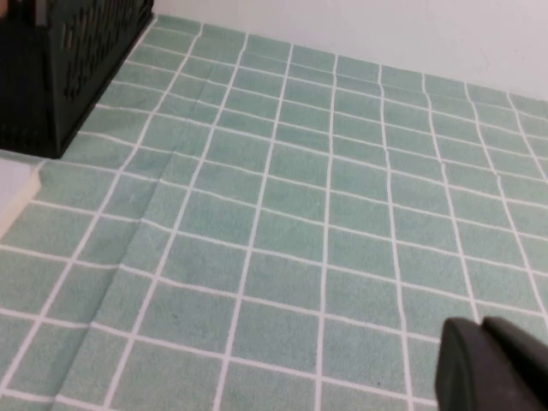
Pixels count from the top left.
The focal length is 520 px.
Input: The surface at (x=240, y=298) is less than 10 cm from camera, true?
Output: no
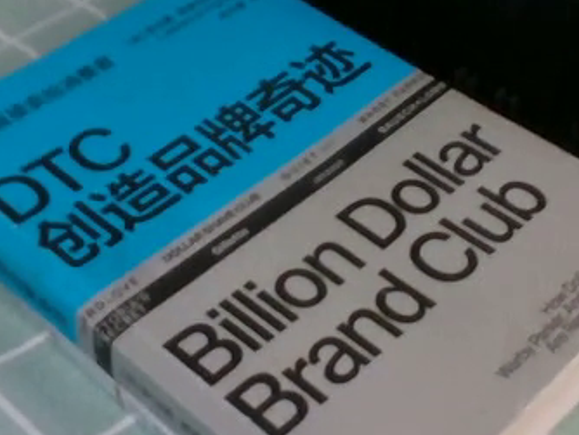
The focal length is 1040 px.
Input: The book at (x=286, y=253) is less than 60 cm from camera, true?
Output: yes
